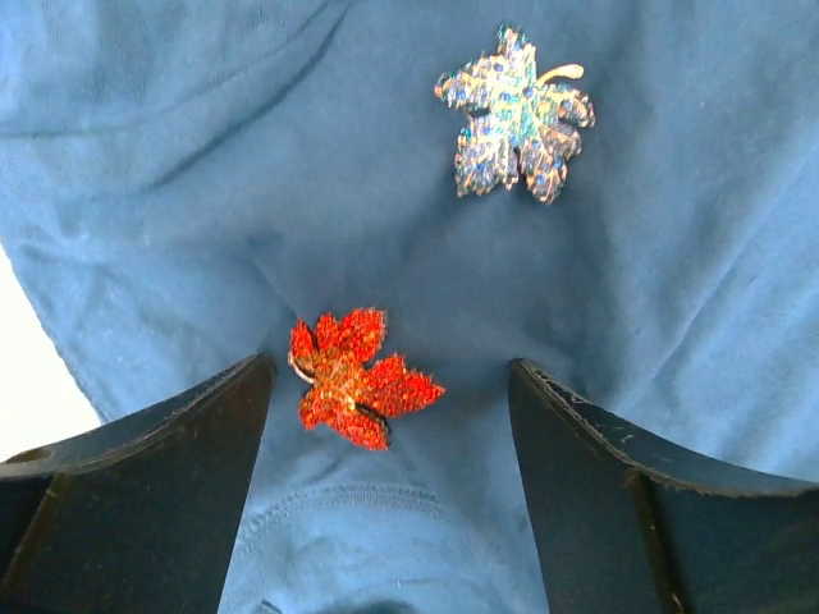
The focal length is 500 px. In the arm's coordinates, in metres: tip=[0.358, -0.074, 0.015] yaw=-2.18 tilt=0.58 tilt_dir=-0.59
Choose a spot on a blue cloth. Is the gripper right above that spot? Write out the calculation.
Blue cloth: pixel (225, 169)
Going straight down, the gripper lands at: (387, 369)
Offset right in the picture ≈ -0.041 m
Offset up in the picture ≈ 0.057 m
Picture right, in the arm's axes = (cos(yaw), sin(yaw)) = (cos(-2.18), sin(-2.18)) = (-0.572, -0.820)
Picture up, in the arm's axes = (-sin(yaw), cos(yaw)) = (0.820, -0.572)
Move = offset right × picture right + offset up × picture up = -0.041 × (-0.572, -0.820) + 0.057 × (0.820, -0.572) = (0.070, 0.001) m
Goal = tip + move = (0.358, -0.074) + (0.070, 0.001) = (0.428, -0.073) m
Distance to move = √(0.070² + 0.001²) = 0.070 m
Lined up (within 0.02 m)? 0.070 ≥ 0.02, so no
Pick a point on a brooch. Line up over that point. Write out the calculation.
Brooch: pixel (518, 133)
Going straight down, the gripper lands at: (387, 369)
Offset right in the picture ≈ 0.033 m
Offset up in the picture ≈ 0.066 m
Picture right, in the arm's axes = (cos(yaw), sin(yaw)) = (cos(-2.18), sin(-2.18)) = (-0.572, -0.820)
Picture up, in the arm's axes = (-sin(yaw), cos(yaw)) = (0.820, -0.572)
Move = offset right × picture right + offset up × picture up = 0.033 × (-0.572, -0.820) + 0.066 × (0.820, -0.572) = (0.035, -0.065) m
Goal = tip + move = (0.358, -0.074) + (0.035, -0.065) = (0.393, -0.139) m
Distance to move = √(0.035² + (-0.065)²) = 0.074 m
Lined up before moving (within 0.02 m)? 0.074 ≥ 0.02, so no
